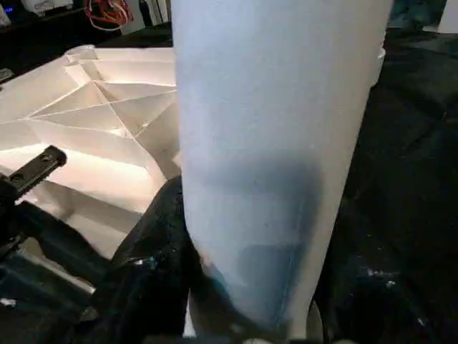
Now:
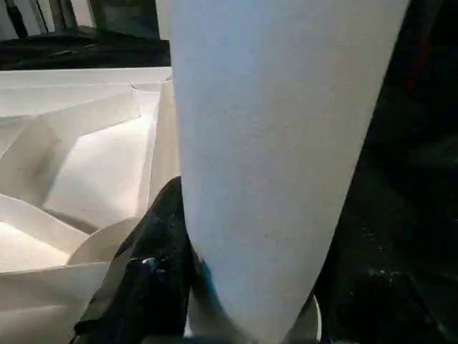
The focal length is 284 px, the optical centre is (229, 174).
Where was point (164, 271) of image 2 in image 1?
on the gripper
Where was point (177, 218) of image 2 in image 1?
on the gripper
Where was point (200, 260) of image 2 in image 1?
on the gripper
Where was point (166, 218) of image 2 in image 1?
on the gripper
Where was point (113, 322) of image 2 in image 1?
on the gripper
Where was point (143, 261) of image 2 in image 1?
on the gripper
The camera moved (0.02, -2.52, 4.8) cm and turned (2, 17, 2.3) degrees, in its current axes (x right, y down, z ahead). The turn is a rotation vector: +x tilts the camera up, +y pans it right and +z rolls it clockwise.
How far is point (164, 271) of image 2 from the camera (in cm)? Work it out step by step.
Same point in image 1: it moves with the camera, so can't triangulate
Depth by eye ≈ 6.2 cm
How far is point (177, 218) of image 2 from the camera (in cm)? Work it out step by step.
Same point in image 1: it moves with the camera, so can't triangulate
Depth by eye ≈ 7.3 cm
